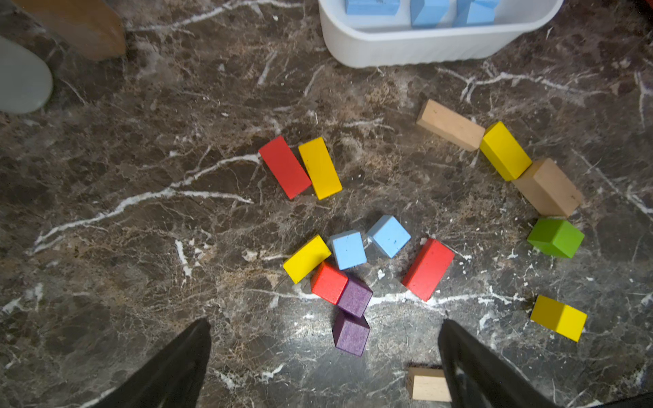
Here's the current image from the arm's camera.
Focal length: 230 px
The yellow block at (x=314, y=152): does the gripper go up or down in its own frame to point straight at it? up
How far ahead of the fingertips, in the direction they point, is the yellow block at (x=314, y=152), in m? 0.183 metres
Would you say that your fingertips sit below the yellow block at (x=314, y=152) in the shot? yep
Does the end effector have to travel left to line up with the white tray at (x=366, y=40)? nope
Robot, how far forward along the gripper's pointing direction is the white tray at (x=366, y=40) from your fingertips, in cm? 18.2 centimetres
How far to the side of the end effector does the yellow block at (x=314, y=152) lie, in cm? 1.1 centimetres to the left
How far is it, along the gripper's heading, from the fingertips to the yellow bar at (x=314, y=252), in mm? 135 millimetres
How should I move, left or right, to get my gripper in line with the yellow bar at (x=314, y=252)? left
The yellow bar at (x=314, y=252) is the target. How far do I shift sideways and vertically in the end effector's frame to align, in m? 0.011 metres to the left, 0.068 metres down
